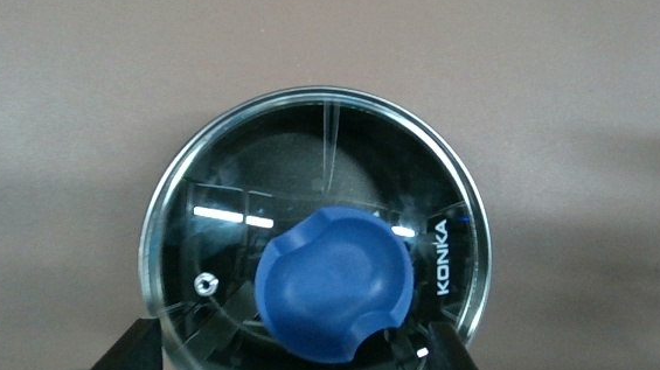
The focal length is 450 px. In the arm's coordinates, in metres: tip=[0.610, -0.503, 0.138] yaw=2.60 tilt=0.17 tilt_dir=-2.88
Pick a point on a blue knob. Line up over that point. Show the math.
Blue knob: at (334, 277)
Spot straight below the gripper: (295, 345)
Offset right in the picture ≈ 0.015 m
Offset up in the picture ≈ 0.023 m
Picture right, in the arm's axes = (cos(yaw), sin(yaw)) = (cos(2.60), sin(2.60)) = (-0.857, 0.516)
Picture up, in the arm's axes = (-sin(yaw), cos(yaw)) = (-0.516, -0.857)
Move = offset right × picture right + offset up × picture up = 0.015 × (-0.857, 0.516) + 0.023 × (-0.516, -0.857) = (-0.025, -0.012) m
New position = tip + move = (0.610, -0.503) + (-0.025, -0.012) = (0.585, -0.515) m
Length of the move = √((-0.025)² + (-0.012)²) = 0.028 m
Lined up before the move (within 0.02 m)? 0.028 ≥ 0.02, so no
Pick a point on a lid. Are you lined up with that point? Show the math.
Lid: at (298, 154)
Spot straight below the gripper: (295, 345)
Offset right in the picture ≈ 0.008 m
Offset up in the picture ≈ 0.080 m
Picture right, in the arm's axes = (cos(yaw), sin(yaw)) = (cos(2.60), sin(2.60)) = (-0.857, 0.516)
Picture up, in the arm's axes = (-sin(yaw), cos(yaw)) = (-0.516, -0.857)
Move = offset right × picture right + offset up × picture up = 0.008 × (-0.857, 0.516) + 0.080 × (-0.516, -0.857) = (-0.048, -0.064) m
New position = tip + move = (0.610, -0.503) + (-0.048, -0.064) = (0.562, -0.567) m
Length of the move = √((-0.048)² + (-0.064)²) = 0.080 m
Lined up (within 0.02 m)? 0.080 ≥ 0.02, so no
